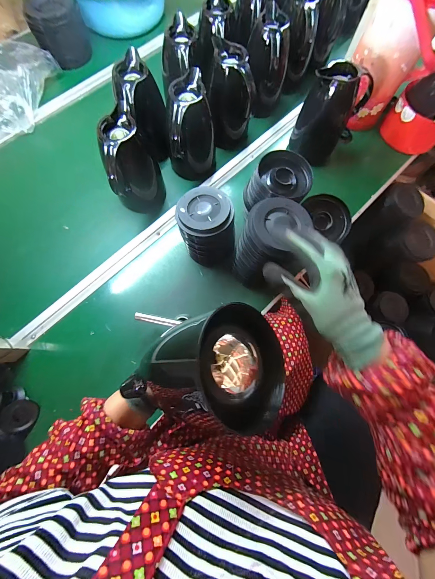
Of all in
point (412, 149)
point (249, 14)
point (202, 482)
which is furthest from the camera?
point (412, 149)

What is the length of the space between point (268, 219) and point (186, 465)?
382 mm

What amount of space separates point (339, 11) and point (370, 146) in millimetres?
371

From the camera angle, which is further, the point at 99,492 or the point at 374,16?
the point at 374,16

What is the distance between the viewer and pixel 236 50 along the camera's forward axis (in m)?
0.555

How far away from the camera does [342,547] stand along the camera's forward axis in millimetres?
216

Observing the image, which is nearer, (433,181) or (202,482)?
(202,482)

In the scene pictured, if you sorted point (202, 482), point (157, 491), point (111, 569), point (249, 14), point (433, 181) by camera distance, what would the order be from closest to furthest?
point (111, 569)
point (157, 491)
point (202, 482)
point (249, 14)
point (433, 181)

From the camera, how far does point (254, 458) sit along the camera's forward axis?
342 millimetres

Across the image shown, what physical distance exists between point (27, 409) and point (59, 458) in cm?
27.0

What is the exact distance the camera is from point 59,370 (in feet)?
1.736

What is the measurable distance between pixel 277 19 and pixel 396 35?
282mm

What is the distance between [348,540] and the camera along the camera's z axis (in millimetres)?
228

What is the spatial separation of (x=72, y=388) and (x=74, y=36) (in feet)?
3.531

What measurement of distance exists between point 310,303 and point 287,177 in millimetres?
360

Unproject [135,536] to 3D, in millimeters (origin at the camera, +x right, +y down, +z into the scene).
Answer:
(-65, 197, 188)

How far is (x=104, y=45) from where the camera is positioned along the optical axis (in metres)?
0.832

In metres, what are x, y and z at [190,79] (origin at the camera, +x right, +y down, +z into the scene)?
(-0.061, -0.476, 0.536)

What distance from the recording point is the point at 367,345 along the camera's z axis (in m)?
0.259

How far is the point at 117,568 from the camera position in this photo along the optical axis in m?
0.169

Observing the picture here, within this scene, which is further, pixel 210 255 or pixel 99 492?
pixel 210 255

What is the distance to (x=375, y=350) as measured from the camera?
0.256m

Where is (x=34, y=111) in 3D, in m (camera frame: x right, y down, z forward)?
(-0.547, -0.534, 0.710)
